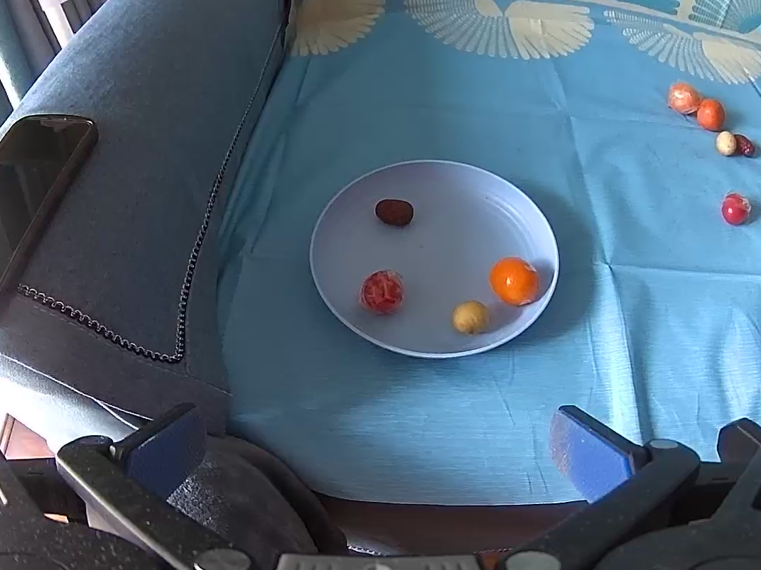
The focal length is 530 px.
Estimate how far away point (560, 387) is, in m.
0.372
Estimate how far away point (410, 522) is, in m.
0.334
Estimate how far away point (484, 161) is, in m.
0.514
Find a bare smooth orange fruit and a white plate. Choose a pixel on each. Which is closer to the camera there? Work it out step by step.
Bare smooth orange fruit: pixel (512, 280), depth ≈ 39.3 cm
White plate: pixel (473, 219), depth ≈ 45.7 cm
Depths: 39.3 < 45.7
Closer to the camera: bare smooth orange fruit
